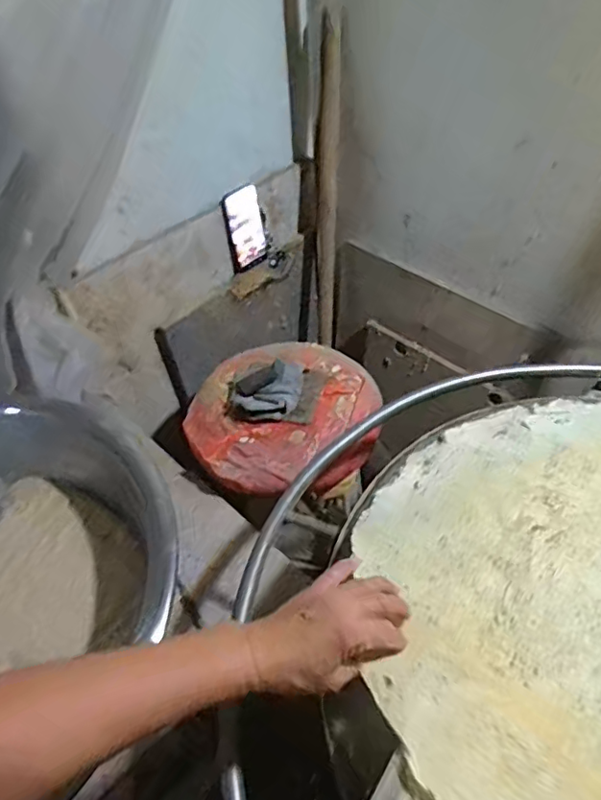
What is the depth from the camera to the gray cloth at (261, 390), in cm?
93.9
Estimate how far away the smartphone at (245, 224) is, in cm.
112.7
